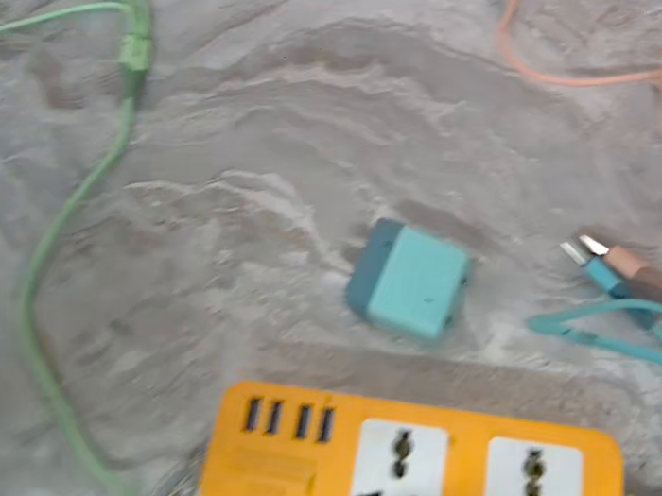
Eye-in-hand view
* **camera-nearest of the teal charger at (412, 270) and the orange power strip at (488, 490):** the orange power strip
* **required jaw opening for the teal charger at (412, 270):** 5 cm
